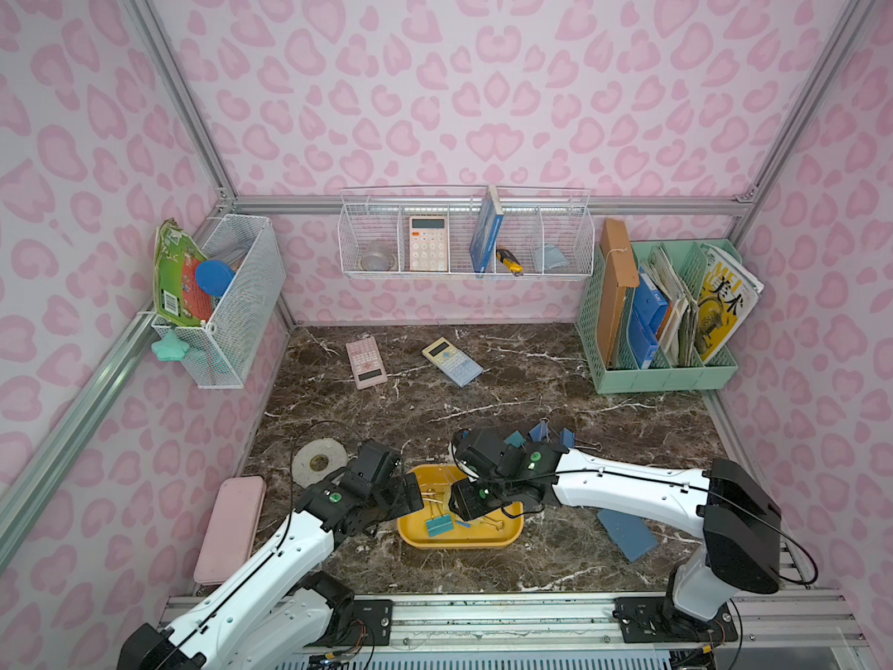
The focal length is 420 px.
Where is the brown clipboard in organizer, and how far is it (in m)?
(618, 270), 0.856 m
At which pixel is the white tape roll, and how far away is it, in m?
(314, 460), 0.954 m
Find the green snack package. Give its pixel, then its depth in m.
(179, 298), 0.711 m
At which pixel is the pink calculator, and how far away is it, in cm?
(365, 360), 113.1 cm
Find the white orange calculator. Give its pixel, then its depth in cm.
(428, 235), 95.5 cm
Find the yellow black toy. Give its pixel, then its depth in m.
(510, 262), 0.947 m
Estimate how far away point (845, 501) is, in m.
0.769
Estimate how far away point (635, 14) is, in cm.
73.3
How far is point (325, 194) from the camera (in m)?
0.971
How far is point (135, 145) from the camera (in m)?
0.712
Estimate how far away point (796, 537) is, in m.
0.880
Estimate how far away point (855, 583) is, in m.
0.751
